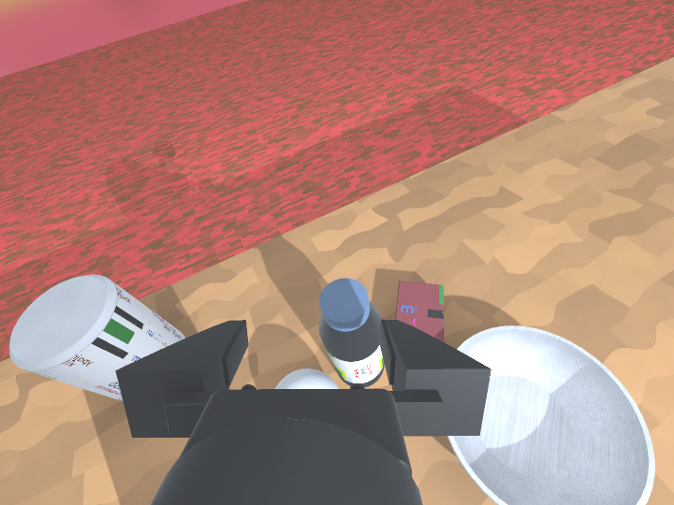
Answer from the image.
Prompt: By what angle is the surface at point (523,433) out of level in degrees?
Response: 0 degrees

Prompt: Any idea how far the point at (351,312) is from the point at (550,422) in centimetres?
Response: 18.3 centimetres

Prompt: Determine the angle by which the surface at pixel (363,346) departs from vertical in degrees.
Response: 20 degrees

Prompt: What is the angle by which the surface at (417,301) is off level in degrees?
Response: 0 degrees

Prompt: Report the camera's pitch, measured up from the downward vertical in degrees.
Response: 38 degrees

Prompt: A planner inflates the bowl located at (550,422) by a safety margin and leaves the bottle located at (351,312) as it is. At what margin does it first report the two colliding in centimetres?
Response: 4.6 centimetres

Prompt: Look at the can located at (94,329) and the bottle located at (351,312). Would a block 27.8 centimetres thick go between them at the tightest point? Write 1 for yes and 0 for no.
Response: 0

